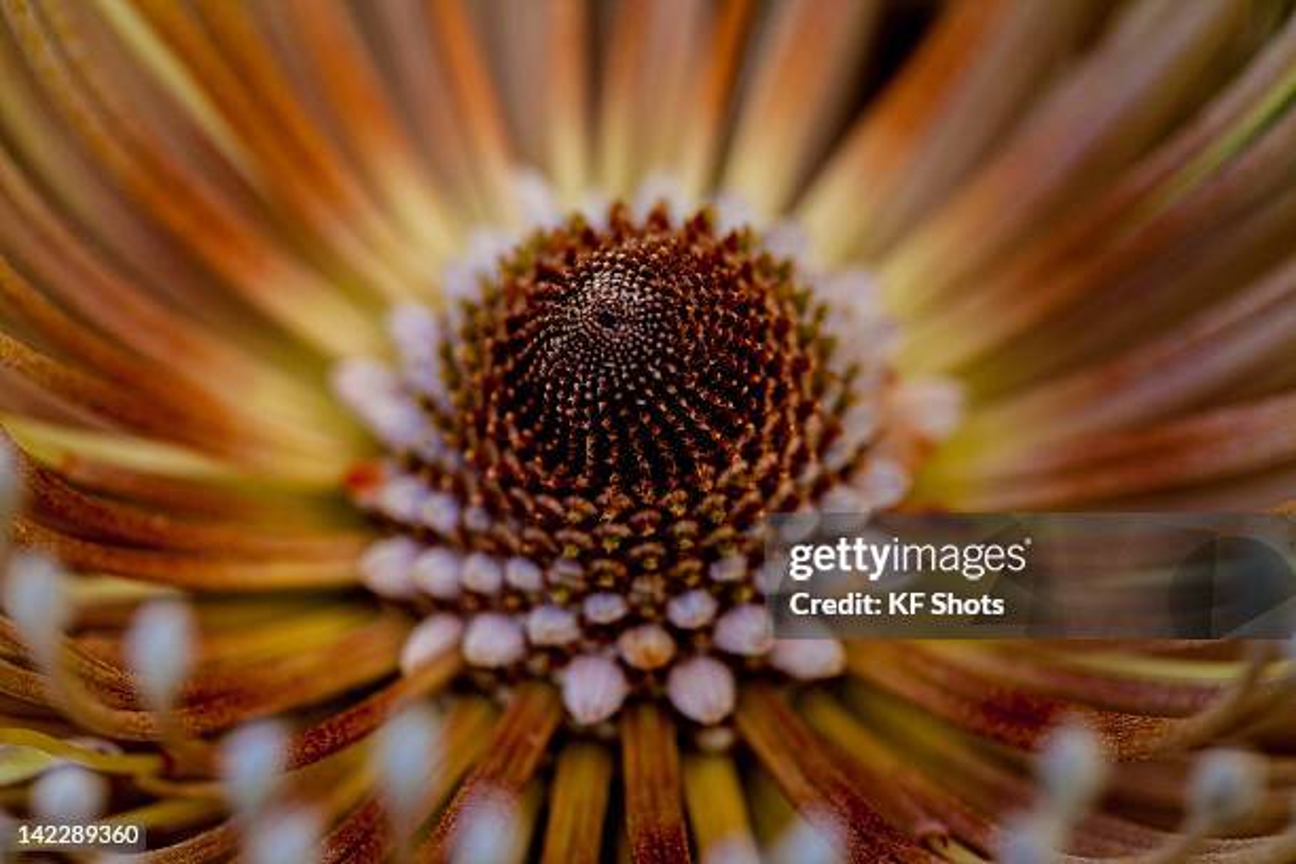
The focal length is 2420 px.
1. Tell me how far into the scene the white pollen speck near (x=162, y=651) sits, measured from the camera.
0.079m.
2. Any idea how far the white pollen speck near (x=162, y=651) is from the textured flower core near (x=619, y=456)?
0.022m.
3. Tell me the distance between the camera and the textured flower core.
0.095m.
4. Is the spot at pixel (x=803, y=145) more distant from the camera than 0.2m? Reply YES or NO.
NO.
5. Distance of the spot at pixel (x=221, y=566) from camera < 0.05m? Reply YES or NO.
NO.
